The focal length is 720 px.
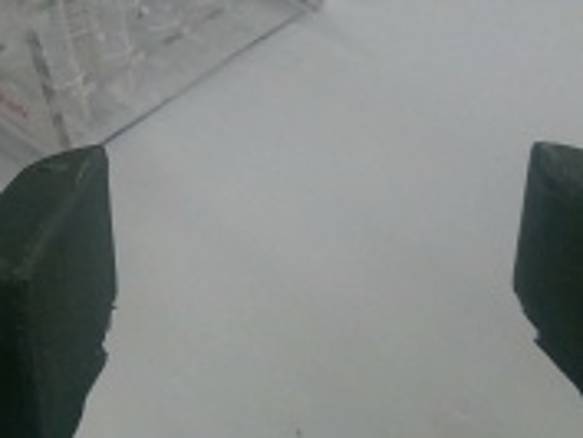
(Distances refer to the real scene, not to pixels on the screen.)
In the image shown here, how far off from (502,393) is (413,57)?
0.539 ft

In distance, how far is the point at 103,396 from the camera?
20.3cm

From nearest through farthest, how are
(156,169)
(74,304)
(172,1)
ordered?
(74,304)
(156,169)
(172,1)

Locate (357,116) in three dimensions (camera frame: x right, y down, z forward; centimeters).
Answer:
(2.6, -4.1, 28.8)

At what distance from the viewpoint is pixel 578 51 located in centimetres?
31.9

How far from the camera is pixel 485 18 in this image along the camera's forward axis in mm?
338

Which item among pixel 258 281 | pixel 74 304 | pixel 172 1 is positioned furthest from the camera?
pixel 172 1

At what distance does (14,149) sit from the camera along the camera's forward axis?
27.4cm

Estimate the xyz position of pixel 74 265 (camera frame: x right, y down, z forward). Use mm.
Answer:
(-26, 6, 86)

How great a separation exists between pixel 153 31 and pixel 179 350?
0.432 feet

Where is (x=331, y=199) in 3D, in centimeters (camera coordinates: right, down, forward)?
(1.4, -0.7, 25.6)

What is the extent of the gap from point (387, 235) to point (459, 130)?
0.065 meters

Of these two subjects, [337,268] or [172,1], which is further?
[172,1]

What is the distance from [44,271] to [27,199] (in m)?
0.015

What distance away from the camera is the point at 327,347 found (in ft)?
0.703

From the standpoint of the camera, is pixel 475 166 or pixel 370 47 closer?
pixel 475 166

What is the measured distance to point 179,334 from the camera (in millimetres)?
218

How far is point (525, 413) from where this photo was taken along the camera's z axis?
200 mm

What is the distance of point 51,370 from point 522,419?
156 mm

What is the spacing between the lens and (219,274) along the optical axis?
233mm

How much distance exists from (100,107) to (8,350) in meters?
0.210

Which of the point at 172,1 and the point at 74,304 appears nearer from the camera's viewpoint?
the point at 74,304

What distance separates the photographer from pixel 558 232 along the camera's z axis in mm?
96
